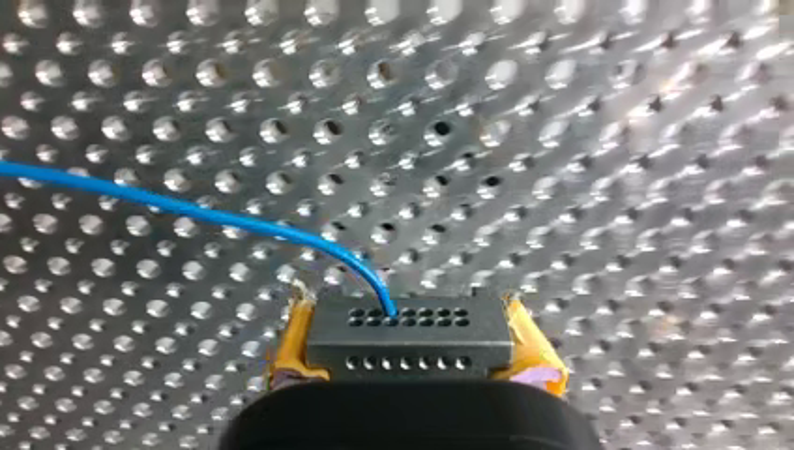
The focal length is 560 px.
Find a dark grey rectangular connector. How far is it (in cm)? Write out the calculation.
Pixel: (444, 342)
Opposite edges: (309, 335), (508, 335)
Size in the image = 508 - 309 = 199 px
True size ≈ 4.1 cm
Depth = focal length * true size / size in the image = 560 * 4.1 / 199 = 11.5 cm
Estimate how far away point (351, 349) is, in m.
0.113
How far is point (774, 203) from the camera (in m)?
0.201
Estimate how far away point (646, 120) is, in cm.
19.2
